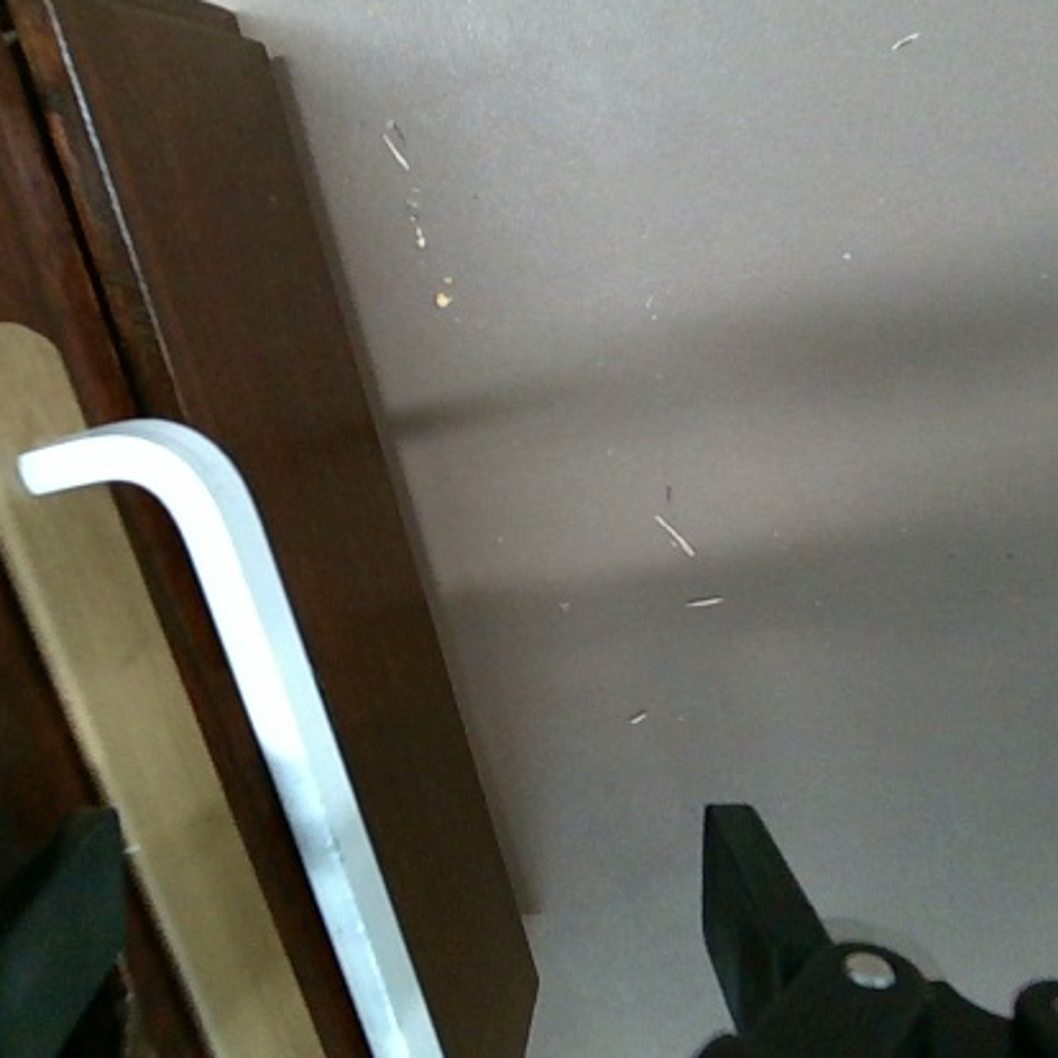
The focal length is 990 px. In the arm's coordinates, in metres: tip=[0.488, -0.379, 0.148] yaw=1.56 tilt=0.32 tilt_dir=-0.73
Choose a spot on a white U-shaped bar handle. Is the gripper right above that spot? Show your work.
White U-shaped bar handle: at (157, 456)
Spot straight below the gripper: (547, 491)
Gap right in the picture ≈ -0.039 m
Gap up in the picture ≈ 0.064 m
Picture right, in the arm's axes = (cos(yaw), sin(yaw)) = (cos(1.56), sin(1.56)) = (0.011, 1.000)
Picture up, in the arm's axes = (-sin(yaw), cos(yaw)) = (-1.000, 0.011)
Move = gap right · picture right + gap up · picture up = -0.039 · (0.011, 1.000) + 0.064 · (-1.000, 0.011) = (-0.064, -0.038) m
Target = tip + move = (0.488, -0.379) + (-0.064, -0.038) = (0.424, -0.417) m
Distance to move = √((-0.064)² + (-0.038)²) = 0.074 m
Lined up (within 0.02 m)? 0.074 ≥ 0.02, so no
